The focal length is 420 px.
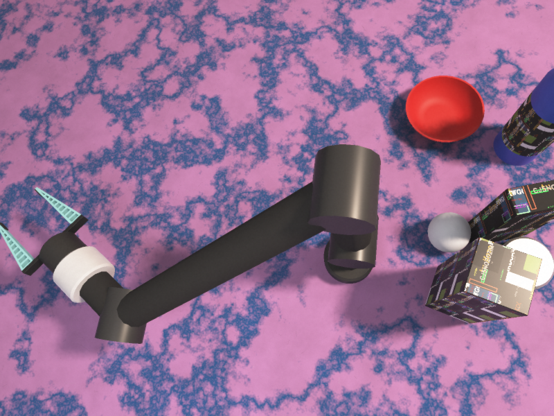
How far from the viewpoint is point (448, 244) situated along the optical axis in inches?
26.40

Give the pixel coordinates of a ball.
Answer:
[449,232]

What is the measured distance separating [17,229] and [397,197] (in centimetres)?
73.7

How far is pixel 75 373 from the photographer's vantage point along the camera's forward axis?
0.730m

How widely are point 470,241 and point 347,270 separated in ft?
0.721

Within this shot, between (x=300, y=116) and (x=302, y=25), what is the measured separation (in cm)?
22.0

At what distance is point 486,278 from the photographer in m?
0.499

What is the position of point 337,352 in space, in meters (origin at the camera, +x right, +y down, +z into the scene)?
(0.100, 0.238, 0.691)

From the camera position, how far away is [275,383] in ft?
2.256

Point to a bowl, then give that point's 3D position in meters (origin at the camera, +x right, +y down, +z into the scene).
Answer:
[444,109], at (0.320, -0.188, 0.797)

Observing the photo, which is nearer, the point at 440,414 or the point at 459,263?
the point at 459,263

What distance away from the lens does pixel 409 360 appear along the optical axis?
2.214ft

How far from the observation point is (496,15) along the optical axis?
33.49 inches

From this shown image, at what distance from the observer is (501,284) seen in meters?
0.495

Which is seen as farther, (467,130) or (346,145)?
(467,130)

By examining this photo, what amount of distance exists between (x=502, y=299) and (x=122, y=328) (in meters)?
0.486

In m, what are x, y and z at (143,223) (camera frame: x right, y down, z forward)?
(-0.257, 0.030, 0.802)

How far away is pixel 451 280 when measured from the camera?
0.579 m

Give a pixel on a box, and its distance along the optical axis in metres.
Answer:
(515, 213), 0.545 metres

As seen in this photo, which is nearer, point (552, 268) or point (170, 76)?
point (552, 268)
